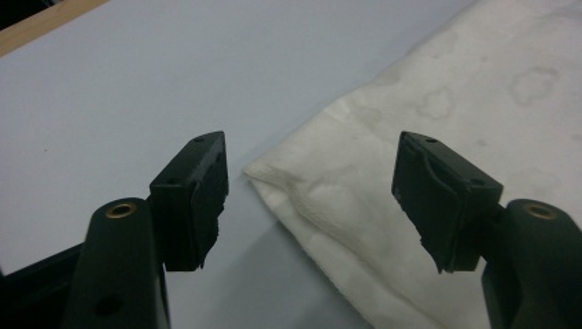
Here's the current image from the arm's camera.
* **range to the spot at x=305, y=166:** 5 inches
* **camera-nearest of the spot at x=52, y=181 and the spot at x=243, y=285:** The spot at x=243, y=285
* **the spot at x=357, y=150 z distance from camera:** 5 inches
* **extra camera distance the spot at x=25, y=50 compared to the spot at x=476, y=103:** 3 inches
